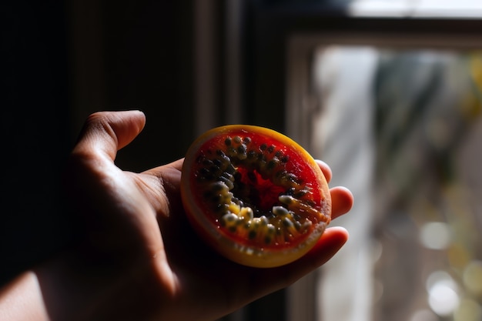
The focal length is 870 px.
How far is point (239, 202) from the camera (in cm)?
41.7
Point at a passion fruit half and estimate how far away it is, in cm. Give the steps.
Position in the image: (255, 195)
Opposite edges: (190, 148), (316, 240)
Span in the image = √((316 − 190)² + (240 − 148)²) = 156 px
Real span ≈ 7.5 cm
Distance = focal length × real span / span in the image = 870 × 7.5 / 156 = 41.8 cm
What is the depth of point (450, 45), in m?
0.553
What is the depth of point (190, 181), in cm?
41.2
